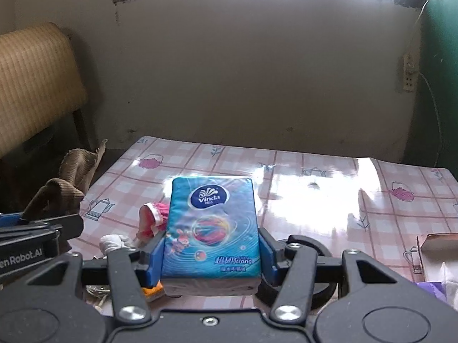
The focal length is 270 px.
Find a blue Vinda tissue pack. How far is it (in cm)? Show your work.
Position in the image: (211, 255)
Opposite edges: (166, 236), (258, 236)
Span in the image = 258 − 166 = 92 px
Physical span ≈ 4.2 cm
Depth = focal length × physical span ÷ span in the image = 270 × 4.2 ÷ 92 = 12.3 cm
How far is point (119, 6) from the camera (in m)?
0.979
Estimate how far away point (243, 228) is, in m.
0.122
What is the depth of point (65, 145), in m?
1.411
